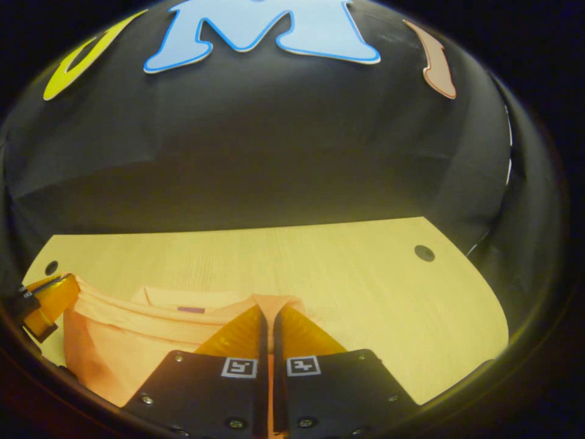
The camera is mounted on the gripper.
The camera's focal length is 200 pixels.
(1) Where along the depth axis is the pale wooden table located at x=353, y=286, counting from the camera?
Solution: 0.272 m
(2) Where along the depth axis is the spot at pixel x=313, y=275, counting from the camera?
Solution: 0.287 m
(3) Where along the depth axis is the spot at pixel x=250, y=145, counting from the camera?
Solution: 0.262 m
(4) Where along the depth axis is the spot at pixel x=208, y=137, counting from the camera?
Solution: 0.237 m
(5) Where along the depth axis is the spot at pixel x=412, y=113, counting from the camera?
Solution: 0.264 m
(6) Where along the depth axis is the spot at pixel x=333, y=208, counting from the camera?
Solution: 0.380 m
